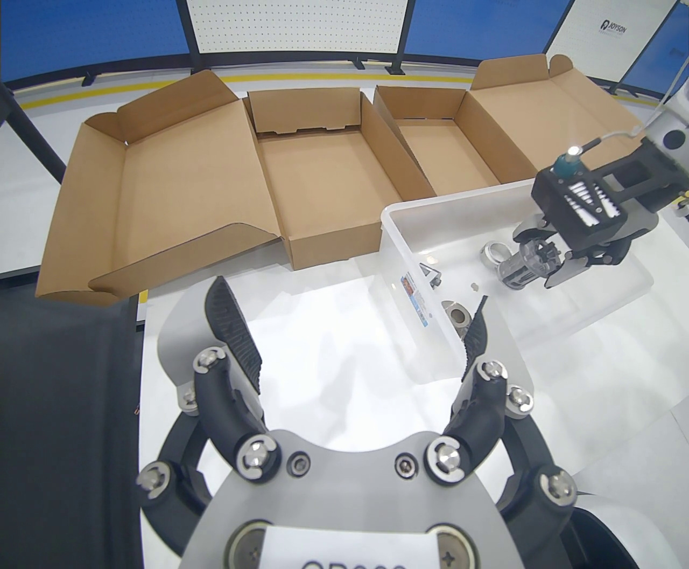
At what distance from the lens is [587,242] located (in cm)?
18.6

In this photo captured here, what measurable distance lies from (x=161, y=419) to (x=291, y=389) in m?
0.134

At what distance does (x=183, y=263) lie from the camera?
0.269 meters

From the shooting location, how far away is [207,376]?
8.0 centimetres

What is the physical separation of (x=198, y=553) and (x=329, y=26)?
83.63 inches

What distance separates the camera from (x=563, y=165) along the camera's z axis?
18.5cm

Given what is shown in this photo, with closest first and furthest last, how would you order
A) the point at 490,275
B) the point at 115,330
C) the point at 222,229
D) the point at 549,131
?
1. the point at 222,229
2. the point at 115,330
3. the point at 490,275
4. the point at 549,131

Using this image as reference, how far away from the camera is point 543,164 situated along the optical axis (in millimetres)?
413

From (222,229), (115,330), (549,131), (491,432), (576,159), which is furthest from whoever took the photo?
(549,131)

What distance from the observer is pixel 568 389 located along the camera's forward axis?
30.2 centimetres

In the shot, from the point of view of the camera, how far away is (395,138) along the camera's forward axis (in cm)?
39.5

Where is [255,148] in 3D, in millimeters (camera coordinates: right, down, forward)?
(-119, -194, 357)

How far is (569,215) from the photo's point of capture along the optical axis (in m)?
0.187

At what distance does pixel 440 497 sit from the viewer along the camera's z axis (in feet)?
0.177

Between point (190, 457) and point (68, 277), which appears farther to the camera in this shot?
point (68, 277)

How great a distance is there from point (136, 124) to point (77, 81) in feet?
5.417

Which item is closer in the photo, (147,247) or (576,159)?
(576,159)

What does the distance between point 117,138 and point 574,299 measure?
2.537 ft

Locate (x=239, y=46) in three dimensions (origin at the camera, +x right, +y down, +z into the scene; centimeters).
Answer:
(-58.3, -139.1, 140.1)

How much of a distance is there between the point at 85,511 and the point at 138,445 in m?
0.069

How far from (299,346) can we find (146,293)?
210 millimetres

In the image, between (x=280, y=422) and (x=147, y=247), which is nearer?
(x=280, y=422)

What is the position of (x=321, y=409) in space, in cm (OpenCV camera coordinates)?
(-2.0, 12.9, 26.9)
